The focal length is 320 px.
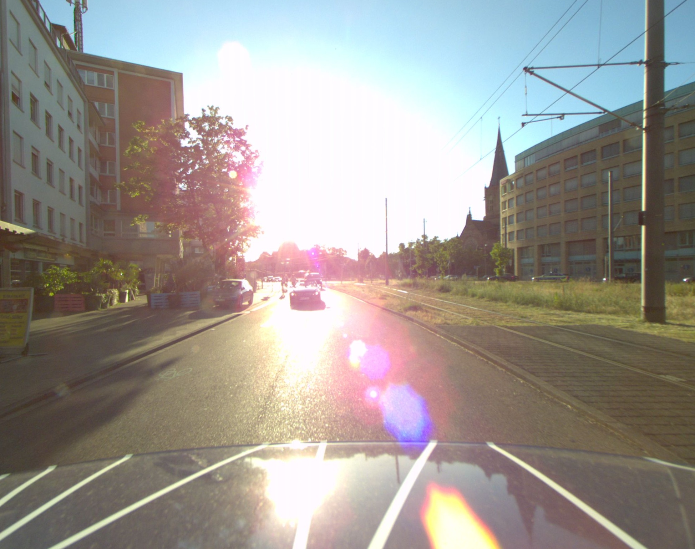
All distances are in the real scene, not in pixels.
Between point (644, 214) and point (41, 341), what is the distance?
1697 centimetres

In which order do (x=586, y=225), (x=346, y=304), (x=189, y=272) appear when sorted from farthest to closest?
(x=586, y=225), (x=346, y=304), (x=189, y=272)

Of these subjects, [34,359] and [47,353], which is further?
[47,353]

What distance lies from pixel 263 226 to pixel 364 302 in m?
13.6

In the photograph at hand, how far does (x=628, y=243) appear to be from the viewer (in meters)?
54.7

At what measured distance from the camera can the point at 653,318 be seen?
923 centimetres

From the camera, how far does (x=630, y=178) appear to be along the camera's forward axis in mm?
50555

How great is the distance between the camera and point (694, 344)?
299 inches

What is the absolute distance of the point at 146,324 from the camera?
37.8 ft

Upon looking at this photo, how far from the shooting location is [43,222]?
58.2 feet

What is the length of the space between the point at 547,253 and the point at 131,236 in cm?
7135

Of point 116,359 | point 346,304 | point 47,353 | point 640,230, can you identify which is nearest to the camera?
point 116,359

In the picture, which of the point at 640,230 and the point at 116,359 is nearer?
the point at 116,359

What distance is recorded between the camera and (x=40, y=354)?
6.94 m

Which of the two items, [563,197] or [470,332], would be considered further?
[563,197]

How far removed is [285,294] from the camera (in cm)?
3022

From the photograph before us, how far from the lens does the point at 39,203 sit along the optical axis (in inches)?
684

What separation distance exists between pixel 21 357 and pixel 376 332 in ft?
26.7

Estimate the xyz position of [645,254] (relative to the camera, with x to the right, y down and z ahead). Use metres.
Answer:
(7.93, -0.54, 9.42)

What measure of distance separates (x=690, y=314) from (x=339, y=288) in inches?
1085

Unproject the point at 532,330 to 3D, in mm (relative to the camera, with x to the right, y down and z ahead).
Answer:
(5181, 1594, 9673)

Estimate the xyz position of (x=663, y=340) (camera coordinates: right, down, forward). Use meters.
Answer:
(7.22, 1.53, 8.08)

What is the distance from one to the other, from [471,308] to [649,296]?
6468 millimetres
